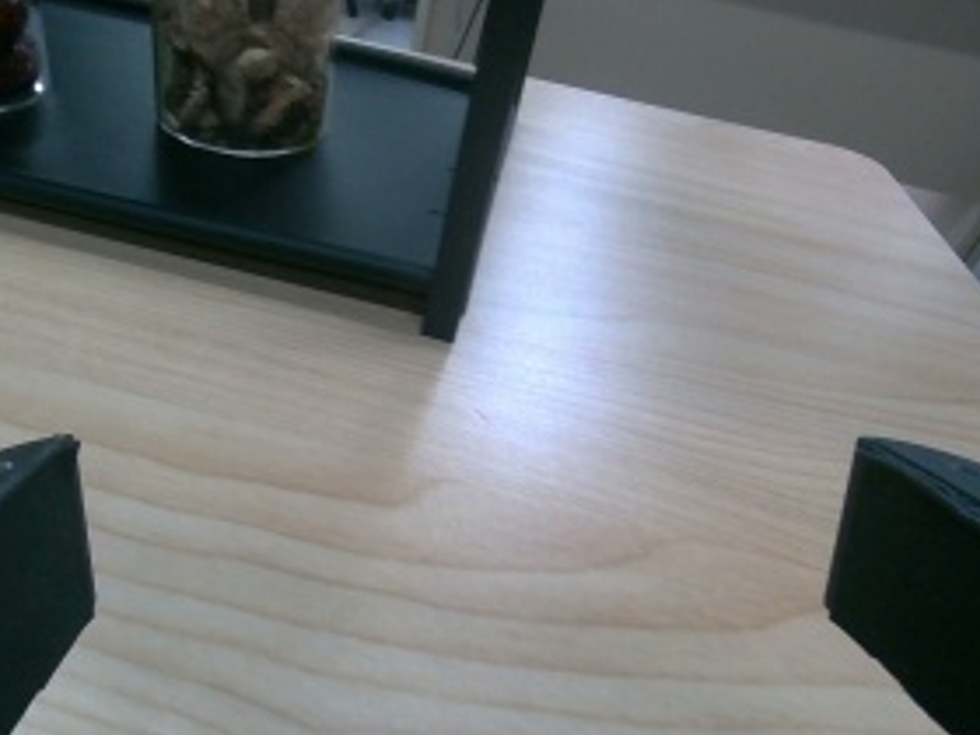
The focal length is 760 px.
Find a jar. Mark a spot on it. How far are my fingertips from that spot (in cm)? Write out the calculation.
Where the fingertips would meet: pixel (454, 453), depth ≈ 11.2 cm
Jar: pixel (243, 40), depth ≈ 25.1 cm
Forward = object depth - fingertip depth = 25.1 - 11.2 = 13.9 cm
Right of the fingertips ≈ -5.9 cm
Down from the fingertips ≈ -12.9 cm
Distance = √(forward² + right² + down²) = √(13.9² + (-5.9)² + (-12.9)²) = 19.9 cm
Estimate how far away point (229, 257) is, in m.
0.234
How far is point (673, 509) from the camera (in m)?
0.181
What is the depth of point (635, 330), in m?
0.239
